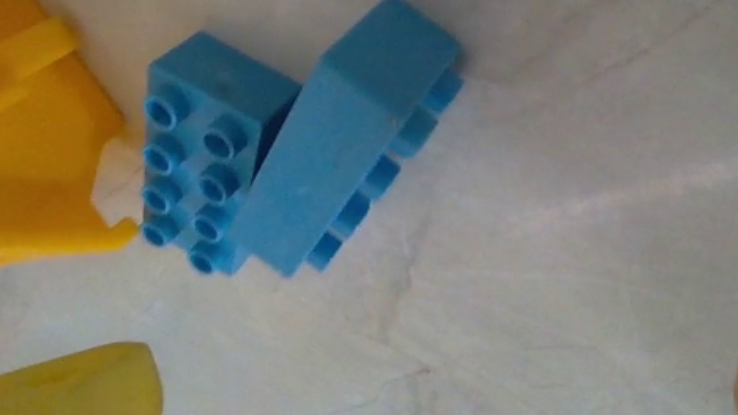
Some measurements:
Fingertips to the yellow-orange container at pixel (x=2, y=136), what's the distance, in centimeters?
Estimated at 13 centimeters.
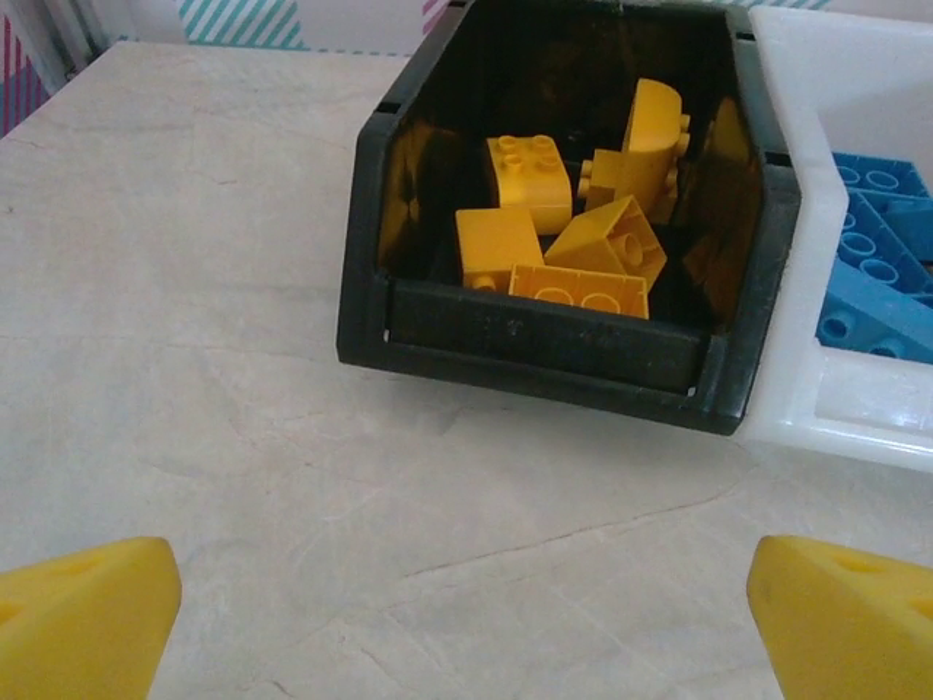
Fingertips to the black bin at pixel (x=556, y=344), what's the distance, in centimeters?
Estimated at 9 centimeters.
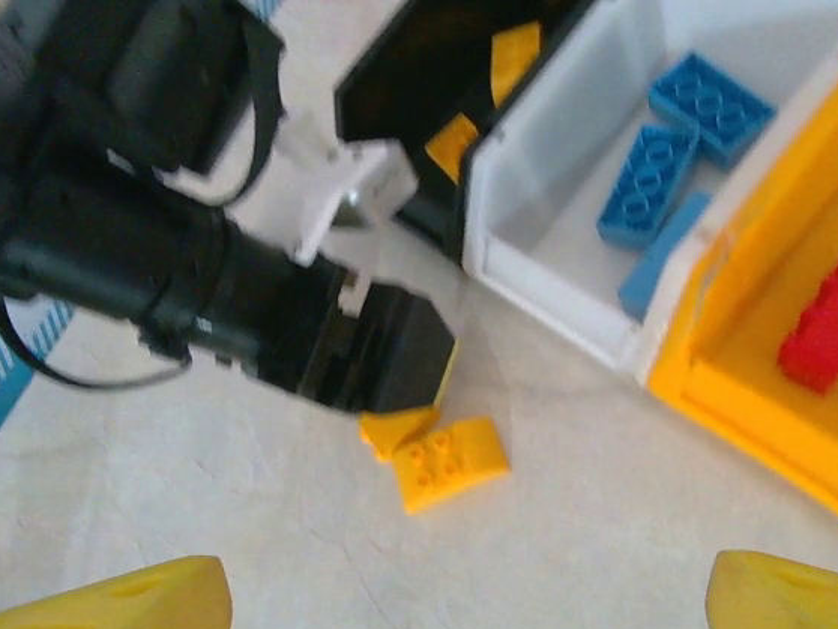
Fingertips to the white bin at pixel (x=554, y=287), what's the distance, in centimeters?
Estimated at 21 centimeters.
